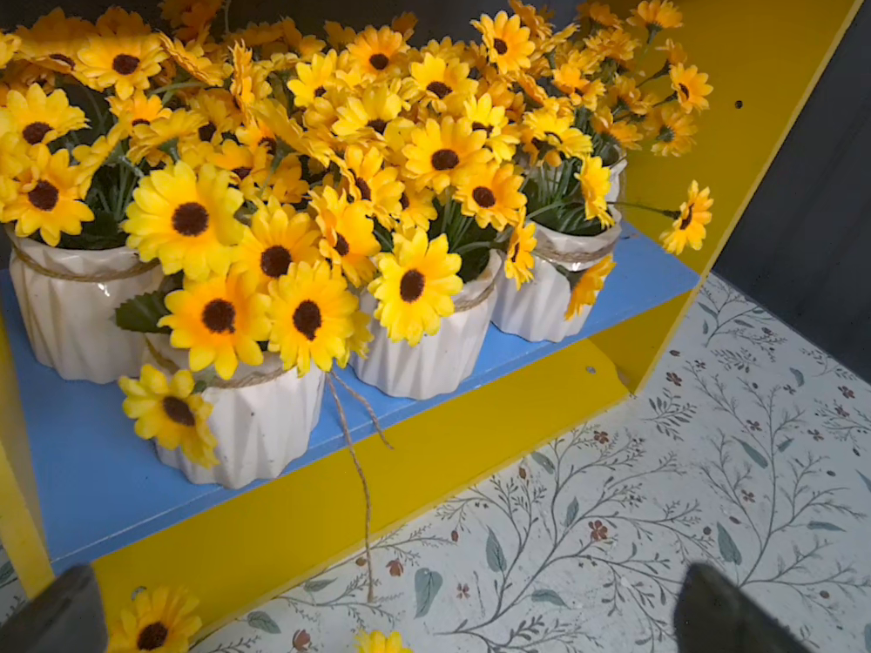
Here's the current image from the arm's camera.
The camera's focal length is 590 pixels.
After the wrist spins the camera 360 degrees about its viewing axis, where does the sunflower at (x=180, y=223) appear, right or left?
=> left
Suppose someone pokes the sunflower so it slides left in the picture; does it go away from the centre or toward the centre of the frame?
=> away from the centre
